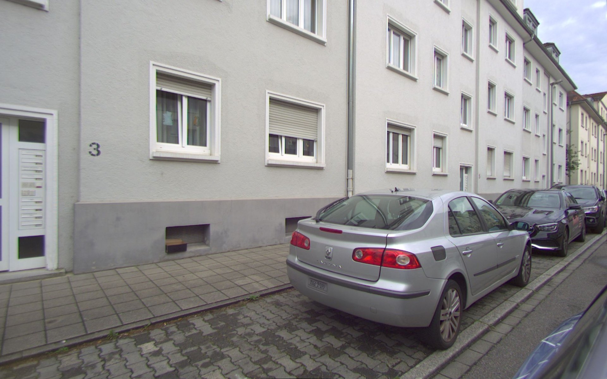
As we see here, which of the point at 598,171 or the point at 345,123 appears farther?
the point at 598,171

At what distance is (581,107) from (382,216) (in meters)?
40.7

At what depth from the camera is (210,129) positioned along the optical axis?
20.6 feet

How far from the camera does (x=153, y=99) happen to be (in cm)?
541

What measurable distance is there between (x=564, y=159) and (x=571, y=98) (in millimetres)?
10611

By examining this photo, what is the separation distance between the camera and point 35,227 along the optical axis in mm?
4651

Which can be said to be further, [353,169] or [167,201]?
[353,169]

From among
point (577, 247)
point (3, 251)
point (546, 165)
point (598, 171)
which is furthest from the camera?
point (598, 171)

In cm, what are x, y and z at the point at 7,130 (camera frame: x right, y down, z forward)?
(-414, -75, 444)

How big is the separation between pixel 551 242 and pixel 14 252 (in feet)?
31.3

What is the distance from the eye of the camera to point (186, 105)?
599 cm

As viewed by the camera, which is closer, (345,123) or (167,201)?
(167,201)

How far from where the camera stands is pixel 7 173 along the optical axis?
443cm

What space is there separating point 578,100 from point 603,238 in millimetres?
32445

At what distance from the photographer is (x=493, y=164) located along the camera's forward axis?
15893 mm

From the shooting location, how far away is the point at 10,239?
445 centimetres

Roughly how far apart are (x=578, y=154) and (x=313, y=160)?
3838cm

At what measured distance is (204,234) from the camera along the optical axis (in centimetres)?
614

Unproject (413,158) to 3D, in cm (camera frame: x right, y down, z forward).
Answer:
(392, -92, 1073)

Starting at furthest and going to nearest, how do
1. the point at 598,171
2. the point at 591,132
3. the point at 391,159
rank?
the point at 598,171 → the point at 591,132 → the point at 391,159

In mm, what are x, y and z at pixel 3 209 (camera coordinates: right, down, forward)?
(-4103, 322, 4355)

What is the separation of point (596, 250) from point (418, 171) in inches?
191

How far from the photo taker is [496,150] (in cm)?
1587
